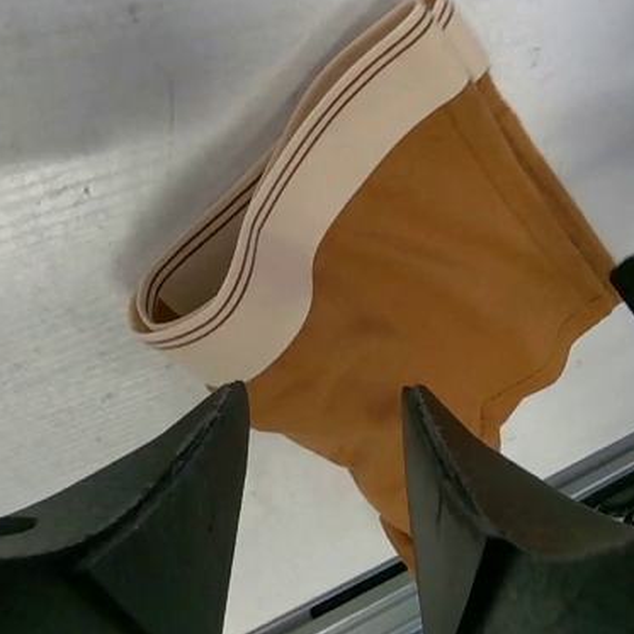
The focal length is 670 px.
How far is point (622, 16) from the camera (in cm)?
26.2
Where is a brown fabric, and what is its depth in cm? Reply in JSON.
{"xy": [461, 269], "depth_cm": 28.2}
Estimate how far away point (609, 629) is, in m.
0.04
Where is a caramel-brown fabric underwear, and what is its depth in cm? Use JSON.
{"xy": [400, 243], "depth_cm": 26.1}
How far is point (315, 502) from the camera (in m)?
0.33
